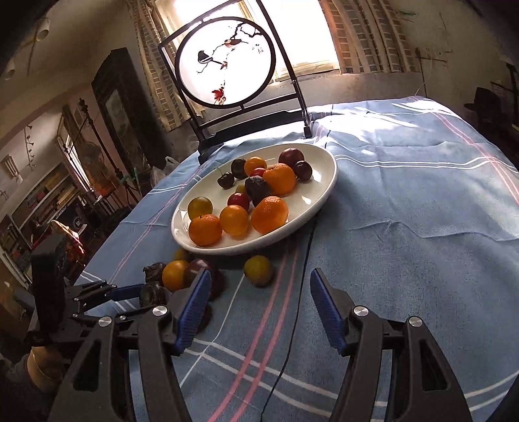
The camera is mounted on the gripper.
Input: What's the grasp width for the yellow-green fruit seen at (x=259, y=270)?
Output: Around 2.6 cm across.
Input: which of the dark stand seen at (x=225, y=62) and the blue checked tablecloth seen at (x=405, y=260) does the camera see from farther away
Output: the dark stand
